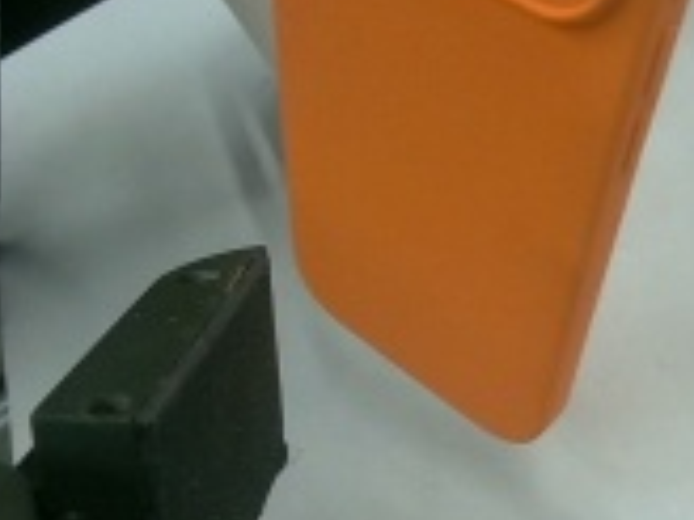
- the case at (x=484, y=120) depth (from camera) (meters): 0.147
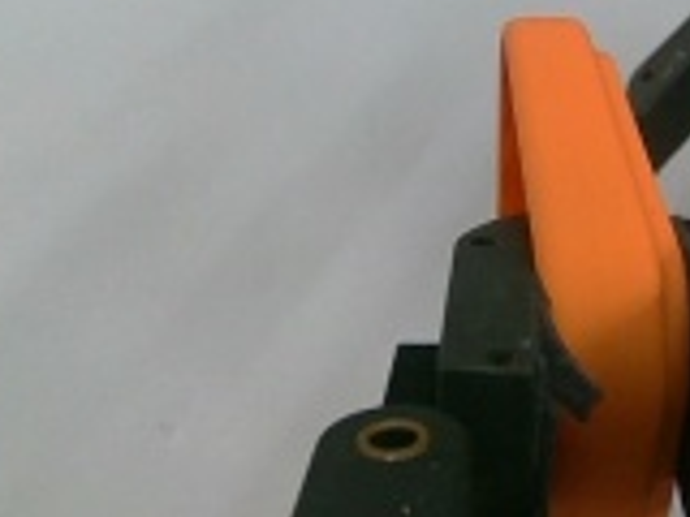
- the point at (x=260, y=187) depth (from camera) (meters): 0.320
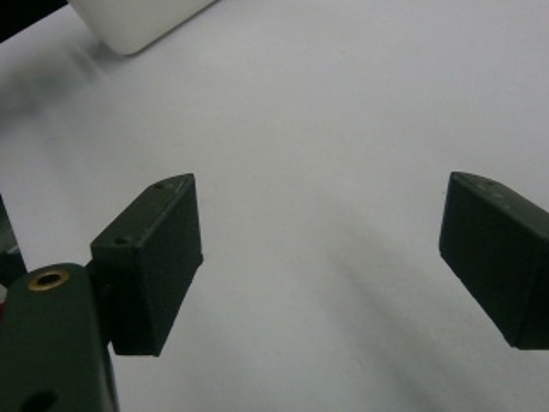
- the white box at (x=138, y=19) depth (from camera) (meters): 0.328
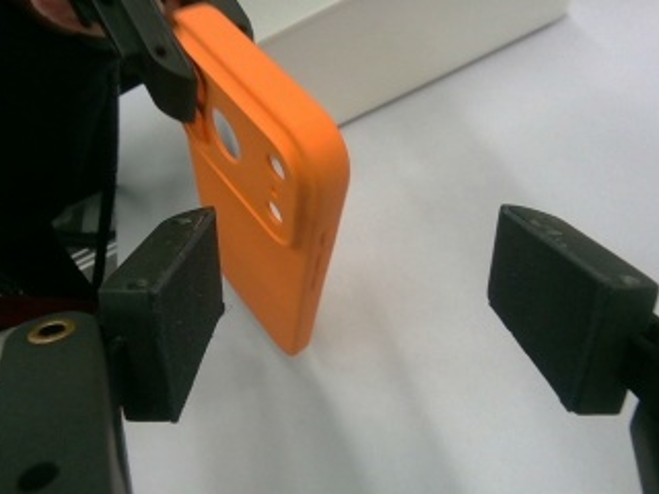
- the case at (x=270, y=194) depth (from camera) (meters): 0.126
